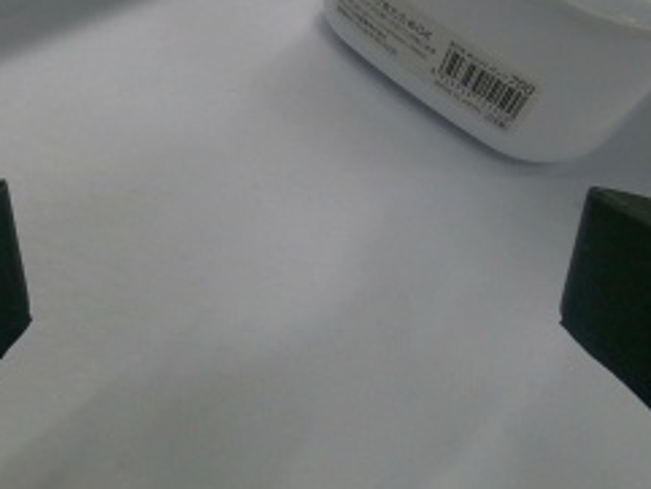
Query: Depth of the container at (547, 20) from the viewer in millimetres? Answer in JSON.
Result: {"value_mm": 145}
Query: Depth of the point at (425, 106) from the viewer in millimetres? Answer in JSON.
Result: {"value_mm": 195}
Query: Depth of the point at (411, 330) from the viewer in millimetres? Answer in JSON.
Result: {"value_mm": 150}
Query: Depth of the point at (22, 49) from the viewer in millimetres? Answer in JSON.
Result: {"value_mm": 175}
